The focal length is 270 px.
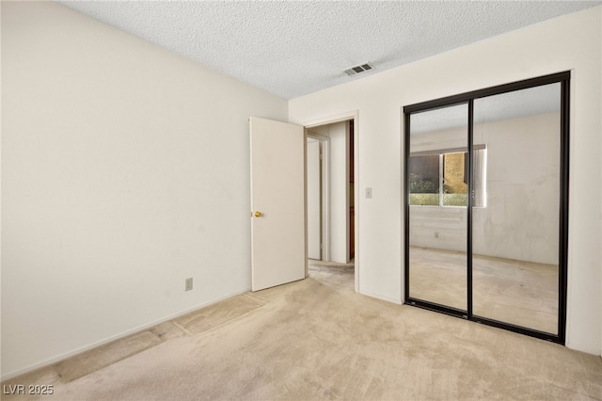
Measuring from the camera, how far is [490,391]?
159 centimetres

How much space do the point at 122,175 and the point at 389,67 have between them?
2.76 meters

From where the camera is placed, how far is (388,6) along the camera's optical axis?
6.24 feet

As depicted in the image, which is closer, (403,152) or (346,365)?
(346,365)

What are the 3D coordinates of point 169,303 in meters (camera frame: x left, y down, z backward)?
(1.25, 0.98, -2.55)

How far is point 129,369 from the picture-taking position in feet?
6.00

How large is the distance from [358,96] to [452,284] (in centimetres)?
232

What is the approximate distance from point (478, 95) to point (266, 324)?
2812 millimetres

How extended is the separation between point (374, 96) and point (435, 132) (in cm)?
76

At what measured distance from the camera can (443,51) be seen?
2.52 m

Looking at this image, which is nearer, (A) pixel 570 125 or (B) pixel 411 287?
(A) pixel 570 125

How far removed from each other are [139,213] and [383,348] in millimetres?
2286

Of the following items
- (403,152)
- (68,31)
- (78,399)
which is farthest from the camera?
(403,152)

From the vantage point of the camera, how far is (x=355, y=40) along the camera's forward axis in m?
2.33

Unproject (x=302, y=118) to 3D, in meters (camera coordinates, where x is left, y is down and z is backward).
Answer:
(-0.02, -1.14, -3.72)

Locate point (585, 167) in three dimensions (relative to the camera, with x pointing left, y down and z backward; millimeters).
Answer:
(-2060, -242, -1947)

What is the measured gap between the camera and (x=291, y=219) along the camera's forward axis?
11.7 feet

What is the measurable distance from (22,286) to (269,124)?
2.61m

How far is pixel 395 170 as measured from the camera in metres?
2.86

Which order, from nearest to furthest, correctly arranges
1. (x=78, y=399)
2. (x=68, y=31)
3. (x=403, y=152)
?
(x=78, y=399) → (x=68, y=31) → (x=403, y=152)

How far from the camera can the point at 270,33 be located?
221 cm

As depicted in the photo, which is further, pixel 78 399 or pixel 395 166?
pixel 395 166

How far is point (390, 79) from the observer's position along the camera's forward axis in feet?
9.47
